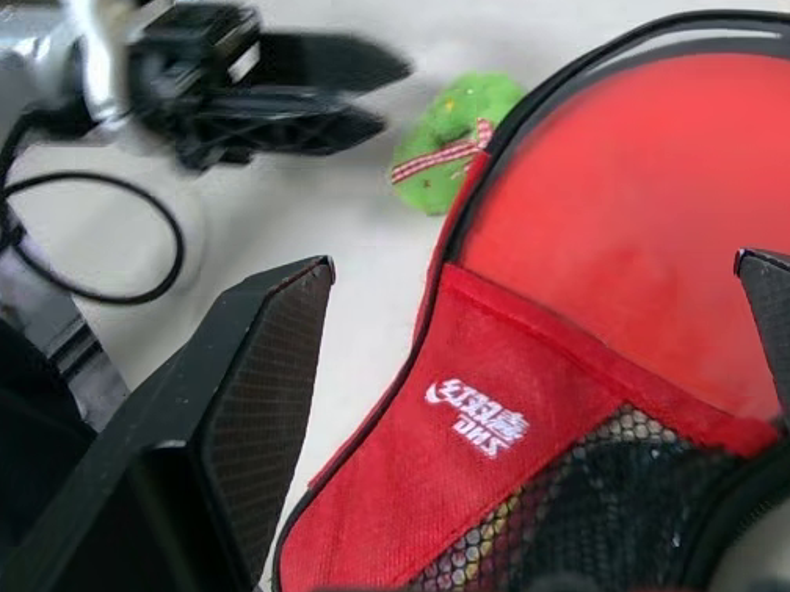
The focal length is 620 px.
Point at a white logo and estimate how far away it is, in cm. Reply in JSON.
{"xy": [485, 423], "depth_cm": 20.4}
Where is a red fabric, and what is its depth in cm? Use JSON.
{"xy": [618, 216], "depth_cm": 23.8}
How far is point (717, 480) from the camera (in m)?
0.166
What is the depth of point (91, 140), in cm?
28.8
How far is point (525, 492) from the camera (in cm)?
18.5
